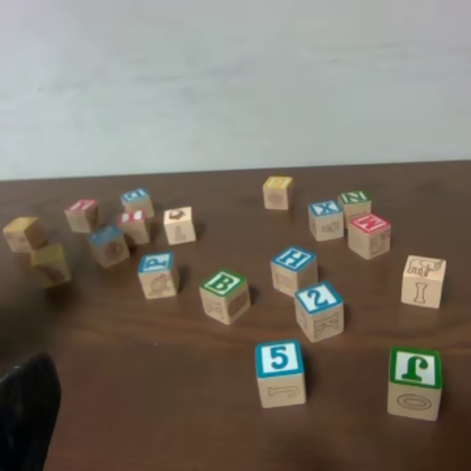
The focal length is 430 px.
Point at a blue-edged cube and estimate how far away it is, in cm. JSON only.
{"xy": [296, 262], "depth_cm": 36.4}
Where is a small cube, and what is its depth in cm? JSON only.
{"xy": [423, 275], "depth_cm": 33.1}
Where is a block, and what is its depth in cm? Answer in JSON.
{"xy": [415, 381], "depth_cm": 25.0}
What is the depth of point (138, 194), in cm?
52.1
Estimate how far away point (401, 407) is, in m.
0.26
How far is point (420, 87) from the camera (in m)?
0.54
